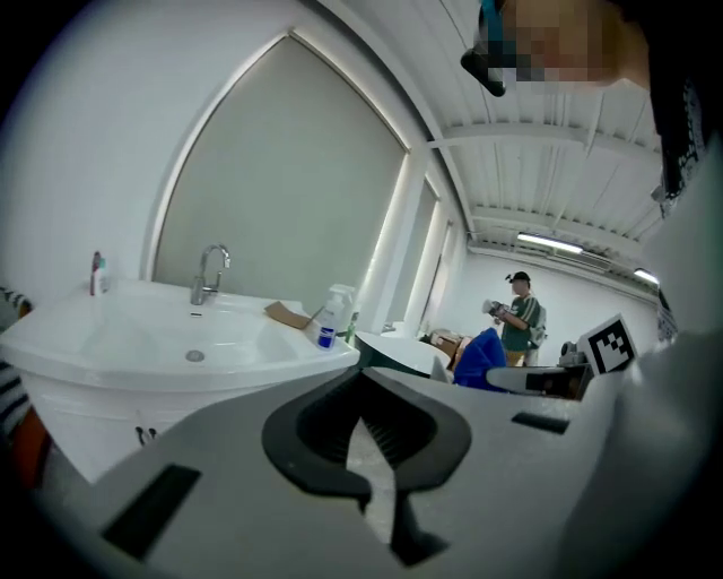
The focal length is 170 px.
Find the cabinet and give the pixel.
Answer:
(113,395)

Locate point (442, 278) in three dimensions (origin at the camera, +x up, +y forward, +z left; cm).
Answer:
(18.9, 304.5, -156.8)

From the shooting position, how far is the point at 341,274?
1.399 m

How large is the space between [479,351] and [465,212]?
3.378 meters

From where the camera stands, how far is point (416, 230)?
2.080m

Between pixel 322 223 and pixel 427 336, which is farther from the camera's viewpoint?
pixel 427 336

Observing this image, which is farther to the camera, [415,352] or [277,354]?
[415,352]

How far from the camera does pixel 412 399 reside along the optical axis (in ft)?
0.217

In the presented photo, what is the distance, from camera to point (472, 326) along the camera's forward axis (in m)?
3.208

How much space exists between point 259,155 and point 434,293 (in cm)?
317.7

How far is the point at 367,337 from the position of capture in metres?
1.207

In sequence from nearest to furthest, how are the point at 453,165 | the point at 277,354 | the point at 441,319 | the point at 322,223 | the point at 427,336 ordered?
the point at 277,354, the point at 322,223, the point at 453,165, the point at 427,336, the point at 441,319

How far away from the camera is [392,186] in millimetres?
1573

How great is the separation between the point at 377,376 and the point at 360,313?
159.1 centimetres

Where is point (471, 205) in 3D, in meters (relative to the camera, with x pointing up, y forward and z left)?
(1.544, 2.639, -2.069)

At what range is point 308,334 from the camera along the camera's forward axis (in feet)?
2.205

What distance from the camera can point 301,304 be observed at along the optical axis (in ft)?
3.056

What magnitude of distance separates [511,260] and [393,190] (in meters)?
3.253
